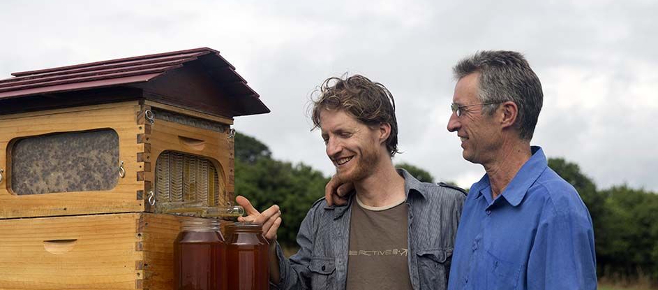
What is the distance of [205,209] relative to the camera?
5.50m

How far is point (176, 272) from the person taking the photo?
16.6 ft

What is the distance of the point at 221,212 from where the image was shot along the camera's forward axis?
5.56 m

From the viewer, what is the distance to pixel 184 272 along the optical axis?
197 inches

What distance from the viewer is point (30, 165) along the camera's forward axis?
5.49m

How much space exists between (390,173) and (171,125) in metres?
1.38

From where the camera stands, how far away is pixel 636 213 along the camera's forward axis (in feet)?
141

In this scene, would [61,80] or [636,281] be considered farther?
[636,281]

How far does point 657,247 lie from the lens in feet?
126

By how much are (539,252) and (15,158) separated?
3.35 metres

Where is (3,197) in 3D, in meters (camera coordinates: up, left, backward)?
(-0.33, 2.04, -5.47)

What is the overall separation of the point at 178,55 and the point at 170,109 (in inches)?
14.5

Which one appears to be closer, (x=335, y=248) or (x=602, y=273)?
(x=335, y=248)

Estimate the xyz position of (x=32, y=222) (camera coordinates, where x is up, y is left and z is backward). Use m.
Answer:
(-0.47, 1.81, -5.33)

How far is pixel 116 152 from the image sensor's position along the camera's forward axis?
16.8 ft

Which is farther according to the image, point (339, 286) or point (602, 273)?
point (602, 273)

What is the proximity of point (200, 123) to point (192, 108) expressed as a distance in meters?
0.17

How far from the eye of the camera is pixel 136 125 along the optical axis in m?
4.97

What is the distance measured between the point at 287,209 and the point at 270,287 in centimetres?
3530

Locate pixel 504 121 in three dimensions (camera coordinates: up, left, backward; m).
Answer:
(0.12, -0.91, -4.52)

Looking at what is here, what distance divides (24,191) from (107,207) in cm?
82
